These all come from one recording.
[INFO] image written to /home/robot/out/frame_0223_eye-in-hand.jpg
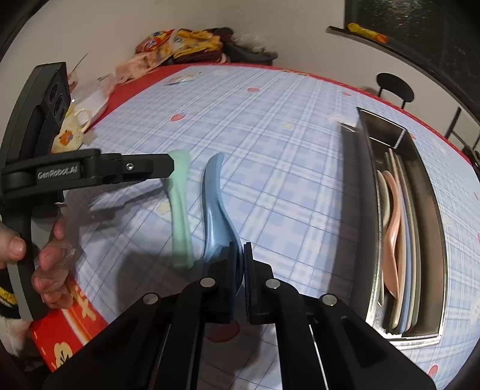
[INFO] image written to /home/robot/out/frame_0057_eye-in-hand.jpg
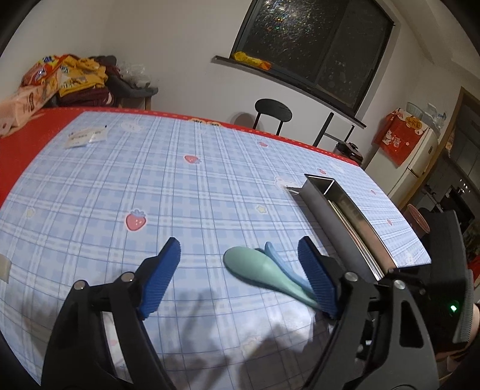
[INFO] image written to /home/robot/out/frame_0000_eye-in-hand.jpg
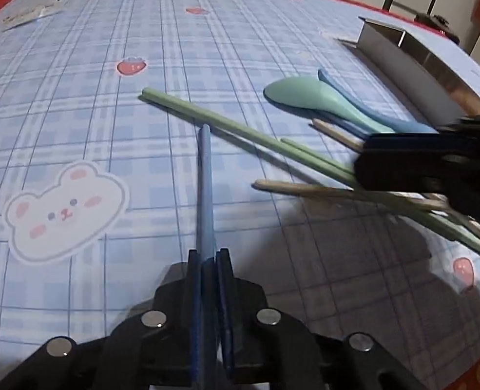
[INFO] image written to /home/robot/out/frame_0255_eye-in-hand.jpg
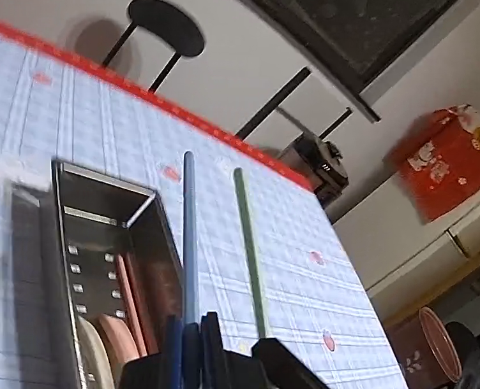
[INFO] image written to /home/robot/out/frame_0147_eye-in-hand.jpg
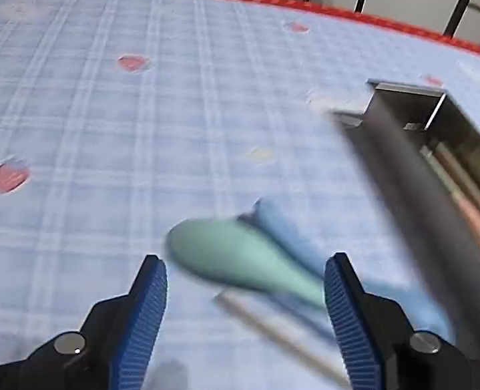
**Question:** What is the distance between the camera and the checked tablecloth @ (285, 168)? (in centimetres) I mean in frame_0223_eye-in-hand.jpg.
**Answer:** About 19.0 cm from the camera.

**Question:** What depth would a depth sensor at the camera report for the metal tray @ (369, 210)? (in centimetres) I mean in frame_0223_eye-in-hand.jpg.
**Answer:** Close to 12.6 cm.

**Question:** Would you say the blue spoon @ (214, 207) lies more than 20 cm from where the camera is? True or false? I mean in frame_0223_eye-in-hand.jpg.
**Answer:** False.

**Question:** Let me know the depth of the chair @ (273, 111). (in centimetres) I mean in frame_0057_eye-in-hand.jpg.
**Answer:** I'd estimate 106.6 cm.

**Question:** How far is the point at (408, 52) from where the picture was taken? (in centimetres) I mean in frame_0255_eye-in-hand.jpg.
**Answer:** Estimated at 168.9 cm.

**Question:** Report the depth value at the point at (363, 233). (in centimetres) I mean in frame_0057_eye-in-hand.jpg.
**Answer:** Depth: 28.2 cm.

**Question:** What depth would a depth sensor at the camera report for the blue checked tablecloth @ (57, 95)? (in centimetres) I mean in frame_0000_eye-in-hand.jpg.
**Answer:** I'd estimate 18.3 cm.

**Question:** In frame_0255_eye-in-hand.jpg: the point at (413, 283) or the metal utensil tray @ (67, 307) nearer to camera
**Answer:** That's the metal utensil tray @ (67, 307).

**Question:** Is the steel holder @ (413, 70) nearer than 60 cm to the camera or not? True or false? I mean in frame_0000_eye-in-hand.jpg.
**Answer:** True.

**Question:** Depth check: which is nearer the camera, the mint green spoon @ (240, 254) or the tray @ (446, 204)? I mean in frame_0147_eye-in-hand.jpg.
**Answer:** The mint green spoon is closer.

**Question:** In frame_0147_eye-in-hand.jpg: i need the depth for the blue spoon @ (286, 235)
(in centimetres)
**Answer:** 23.3 cm.

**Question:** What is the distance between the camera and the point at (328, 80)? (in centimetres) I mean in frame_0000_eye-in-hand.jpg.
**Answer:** Depth: 22.8 cm.

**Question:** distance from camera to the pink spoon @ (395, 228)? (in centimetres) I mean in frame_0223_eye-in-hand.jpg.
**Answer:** Estimated at 11.9 cm.

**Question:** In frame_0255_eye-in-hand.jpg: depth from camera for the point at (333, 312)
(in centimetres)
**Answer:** Looks like 49.9 cm.

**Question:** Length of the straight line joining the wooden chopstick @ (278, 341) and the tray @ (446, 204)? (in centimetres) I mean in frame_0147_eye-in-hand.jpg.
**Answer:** Around 14.0 cm.

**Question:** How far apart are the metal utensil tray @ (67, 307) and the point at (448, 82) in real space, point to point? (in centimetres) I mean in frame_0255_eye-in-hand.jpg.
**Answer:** approx 207.2 cm

